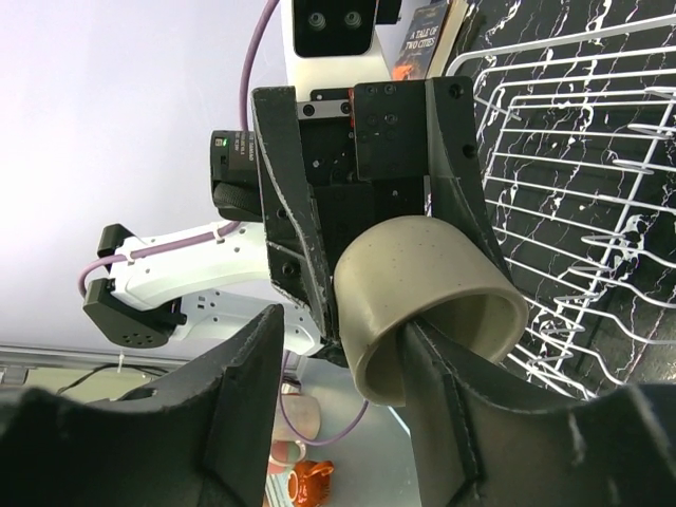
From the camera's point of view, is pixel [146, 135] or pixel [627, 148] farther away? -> Pixel [146, 135].
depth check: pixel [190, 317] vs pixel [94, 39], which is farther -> Pixel [94, 39].
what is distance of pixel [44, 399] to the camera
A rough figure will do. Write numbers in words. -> Four centimetres.
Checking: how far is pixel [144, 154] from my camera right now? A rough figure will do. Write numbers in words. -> Seventy-two centimetres.
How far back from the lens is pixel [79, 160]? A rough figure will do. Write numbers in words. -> Sixty-eight centimetres.
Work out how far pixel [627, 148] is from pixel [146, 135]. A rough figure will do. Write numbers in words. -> Seventy centimetres.
